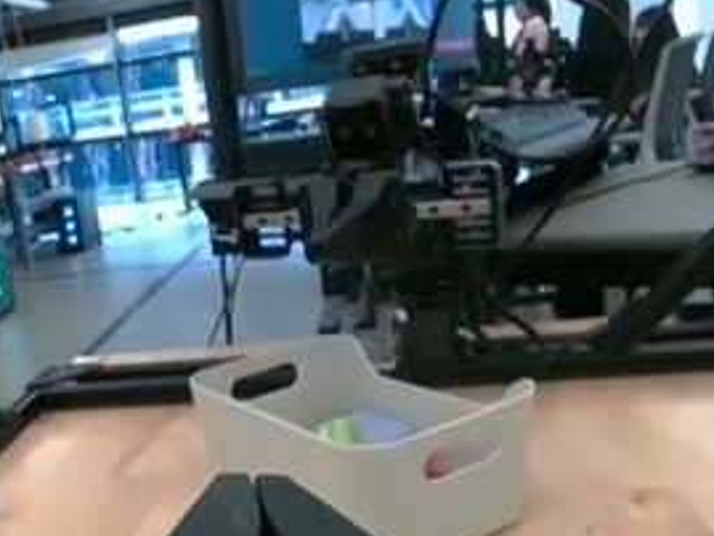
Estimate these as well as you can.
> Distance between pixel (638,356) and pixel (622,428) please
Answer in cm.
About 12.4 centimeters apart.
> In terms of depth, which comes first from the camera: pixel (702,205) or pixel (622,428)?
Pixel (622,428), it seems.
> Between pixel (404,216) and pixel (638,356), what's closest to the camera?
Should be pixel (404,216).
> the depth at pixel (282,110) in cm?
It's 121.5 centimeters away.
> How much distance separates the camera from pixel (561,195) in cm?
Pixel (561,195) sits about 122.5 centimeters away.
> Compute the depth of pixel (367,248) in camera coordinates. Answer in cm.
57.1 centimeters from the camera.
